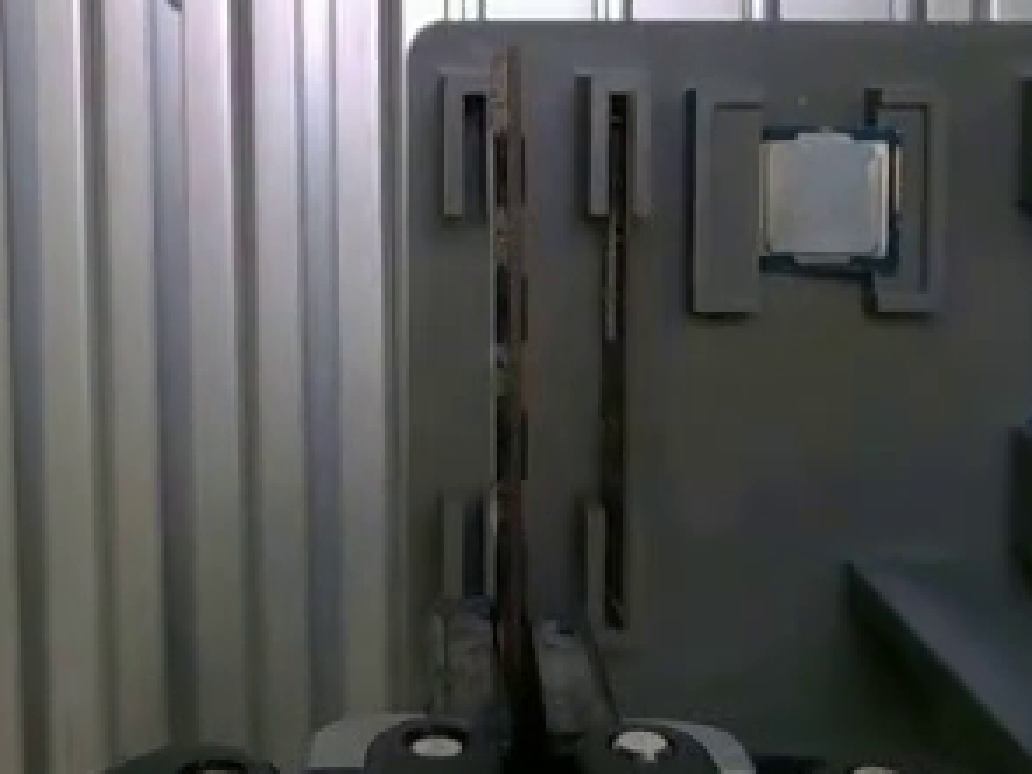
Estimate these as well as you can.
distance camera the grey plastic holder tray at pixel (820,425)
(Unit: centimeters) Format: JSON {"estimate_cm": 36.5}
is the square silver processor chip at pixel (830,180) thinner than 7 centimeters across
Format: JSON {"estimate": true}
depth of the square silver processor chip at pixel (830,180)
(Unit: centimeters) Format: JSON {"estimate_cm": 35.2}
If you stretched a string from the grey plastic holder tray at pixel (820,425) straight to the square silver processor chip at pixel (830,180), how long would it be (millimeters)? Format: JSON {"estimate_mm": 66}
